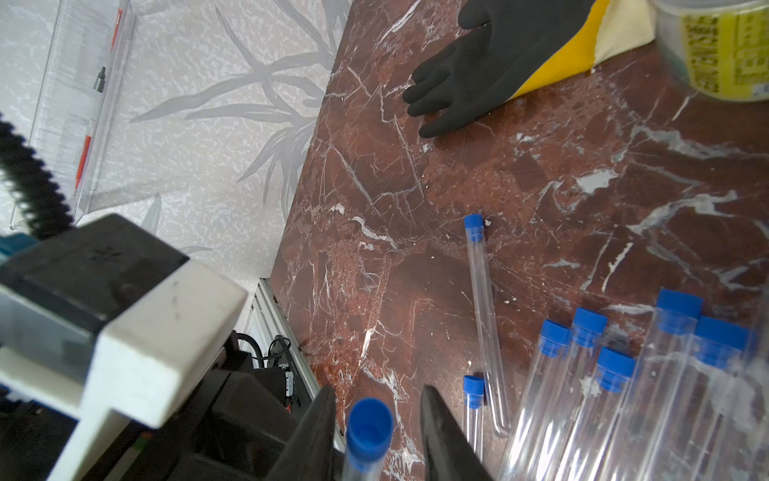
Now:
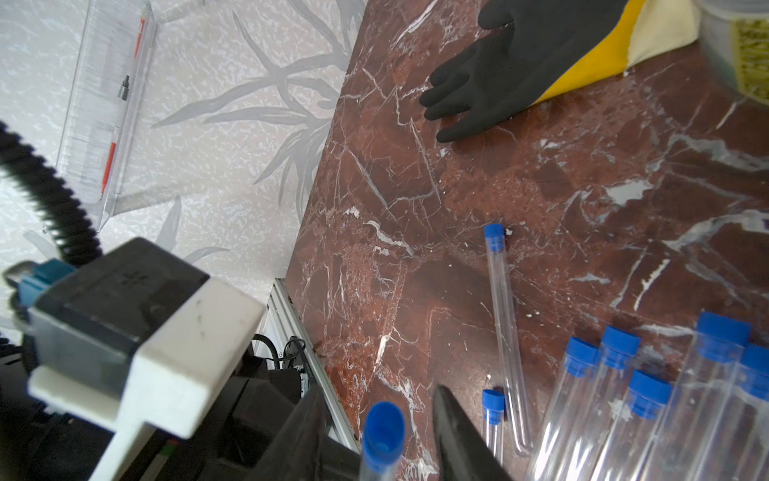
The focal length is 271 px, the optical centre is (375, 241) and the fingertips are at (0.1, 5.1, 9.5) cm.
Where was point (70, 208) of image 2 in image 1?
[41, 179]
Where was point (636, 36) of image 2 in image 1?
[601, 35]
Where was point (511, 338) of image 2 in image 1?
[490, 324]
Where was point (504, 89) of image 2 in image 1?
[483, 86]
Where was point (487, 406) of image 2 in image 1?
[468, 391]
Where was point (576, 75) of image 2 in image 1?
[548, 71]
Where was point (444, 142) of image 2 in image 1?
[426, 138]
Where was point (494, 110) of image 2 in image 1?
[473, 106]
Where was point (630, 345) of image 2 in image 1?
[598, 324]
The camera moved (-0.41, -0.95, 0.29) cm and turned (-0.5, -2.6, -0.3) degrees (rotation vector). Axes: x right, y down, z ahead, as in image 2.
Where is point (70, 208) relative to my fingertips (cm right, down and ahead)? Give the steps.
In image 1: (41, 179)
Lens distortion: small, but non-square pixels can throw off triangulation
Estimated depth ≈ 8.4 cm
Right of the camera = (x - centre x) × depth / focal length = (70 - 375) × 8.4 / 271 = -9.5 cm
Down from the camera = (y - centre y) × depth / focal length = (208 - 241) × 8.4 / 271 = -1.0 cm
From the fingertips = (right, down, depth) - fingertips = (-9.5, -1.0, 8.4) - (0.1, 5.1, 9.5) = (-9.6, -6.1, -1.1) cm
Between the fingers? no
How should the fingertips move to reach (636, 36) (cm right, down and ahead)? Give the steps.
In image 1: (601, 35)
Lens distortion: small, but non-square pixels can throw off triangulation
Estimated depth ≈ 17.7 cm
Right of the camera ≈ 17.1 cm
Down from the camera ≈ -12.5 cm
From the fingertips = (right, down, depth) - fingertips = (17.1, -12.5, 17.7) - (0.1, 5.1, 9.5) = (17.0, -17.6, 8.2) cm
Between the fingers? no
